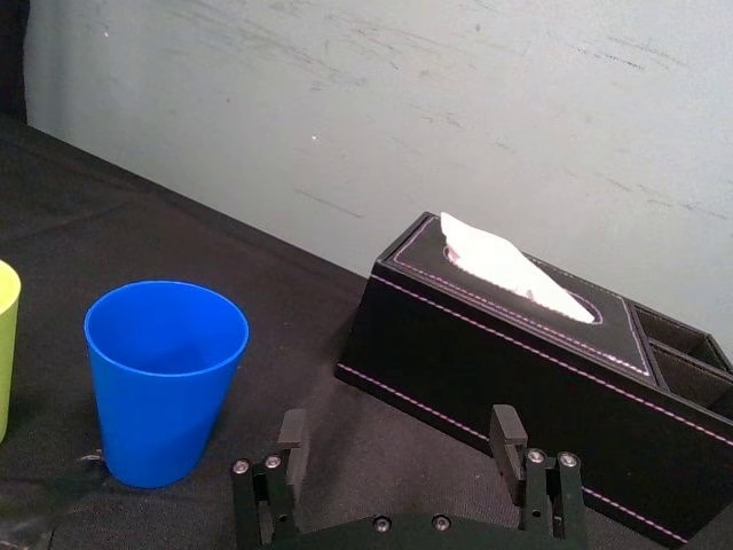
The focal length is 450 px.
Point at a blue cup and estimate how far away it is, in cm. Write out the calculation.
Pixel: (166, 340)
Opposite edges: (159, 281), (188, 472)
Span in the image = sqrt((188 - 159)**2 + (472 - 281)**2) = 193 px
Physical span ~ 9.4 cm
Distance from the camera = focal length * physical span / span in the image = 450 * 9.4 / 193 = 21.9 cm
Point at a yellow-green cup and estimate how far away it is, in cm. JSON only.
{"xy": [8, 277], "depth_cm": 18.5}
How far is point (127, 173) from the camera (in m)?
0.483
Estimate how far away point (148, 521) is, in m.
0.198
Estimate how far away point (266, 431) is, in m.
0.259
